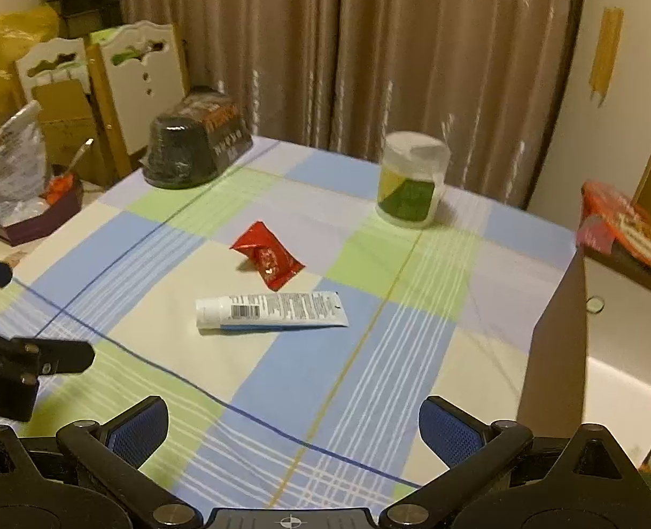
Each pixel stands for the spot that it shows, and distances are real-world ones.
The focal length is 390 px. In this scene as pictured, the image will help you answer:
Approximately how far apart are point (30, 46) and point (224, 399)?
1465 mm

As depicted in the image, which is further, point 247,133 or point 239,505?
point 247,133

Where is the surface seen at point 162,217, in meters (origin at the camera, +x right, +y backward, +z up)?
(-0.205, -0.477, 0.063)

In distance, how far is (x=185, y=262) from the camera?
417mm

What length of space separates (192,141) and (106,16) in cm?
166.7

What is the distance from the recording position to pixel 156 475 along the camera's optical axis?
0.24 m

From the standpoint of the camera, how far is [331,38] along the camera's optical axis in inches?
50.28

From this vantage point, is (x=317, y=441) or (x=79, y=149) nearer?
(x=317, y=441)

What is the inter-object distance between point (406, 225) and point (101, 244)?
0.38 meters

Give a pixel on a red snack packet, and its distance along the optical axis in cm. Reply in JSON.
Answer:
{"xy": [269, 256], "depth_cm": 39.6}

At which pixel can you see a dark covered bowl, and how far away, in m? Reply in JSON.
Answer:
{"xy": [193, 148], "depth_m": 0.515}

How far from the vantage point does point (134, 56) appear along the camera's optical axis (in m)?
0.98

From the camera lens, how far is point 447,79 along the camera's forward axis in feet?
4.15

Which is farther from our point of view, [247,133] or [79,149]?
[79,149]

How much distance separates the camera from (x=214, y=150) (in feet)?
1.78

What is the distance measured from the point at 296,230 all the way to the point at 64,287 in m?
0.28

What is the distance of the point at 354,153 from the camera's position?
1569 mm

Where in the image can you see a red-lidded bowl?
[631,228]

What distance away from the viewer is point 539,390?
10.54 inches

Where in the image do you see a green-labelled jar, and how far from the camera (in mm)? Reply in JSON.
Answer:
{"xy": [412, 180], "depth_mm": 453}

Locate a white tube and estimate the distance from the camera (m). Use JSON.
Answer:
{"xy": [271, 311], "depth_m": 0.350}

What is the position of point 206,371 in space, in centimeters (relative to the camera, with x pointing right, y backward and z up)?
(-9.9, -31.4, -8.8)
